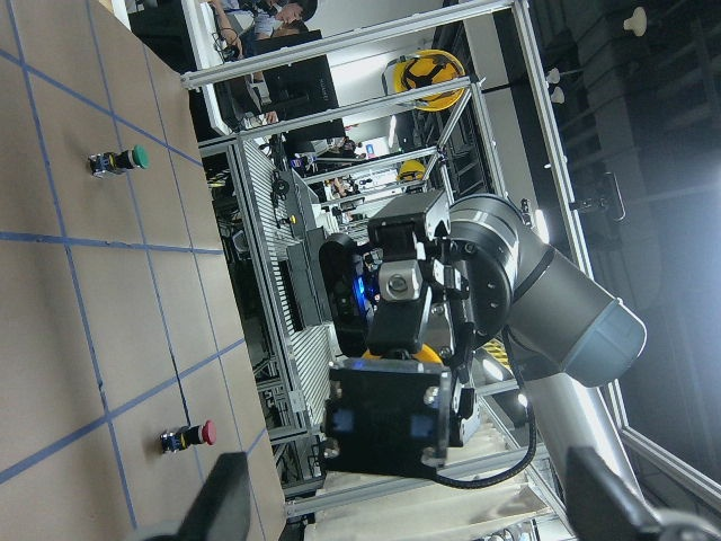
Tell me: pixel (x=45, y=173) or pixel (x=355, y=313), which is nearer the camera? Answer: pixel (x=355, y=313)
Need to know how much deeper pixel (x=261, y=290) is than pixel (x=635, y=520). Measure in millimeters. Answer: 1882 mm
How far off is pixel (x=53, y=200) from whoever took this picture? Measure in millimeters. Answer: 686 mm
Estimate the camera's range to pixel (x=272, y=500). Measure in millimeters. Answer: 1302 mm
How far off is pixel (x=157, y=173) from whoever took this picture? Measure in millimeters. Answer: 1068 mm
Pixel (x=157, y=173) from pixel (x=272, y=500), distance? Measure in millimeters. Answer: 830 mm
